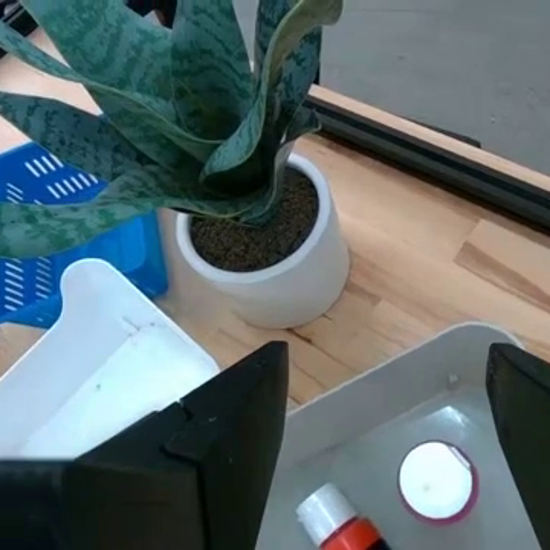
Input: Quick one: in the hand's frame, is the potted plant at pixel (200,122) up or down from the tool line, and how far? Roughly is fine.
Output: 0.04 m up
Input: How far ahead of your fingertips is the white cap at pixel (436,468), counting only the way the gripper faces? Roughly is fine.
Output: 0.05 m
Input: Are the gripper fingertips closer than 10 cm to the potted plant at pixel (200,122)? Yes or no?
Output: No
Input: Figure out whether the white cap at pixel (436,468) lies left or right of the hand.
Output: Right
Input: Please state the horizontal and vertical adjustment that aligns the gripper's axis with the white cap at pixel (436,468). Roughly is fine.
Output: 0.02 m right, then 0.08 m down
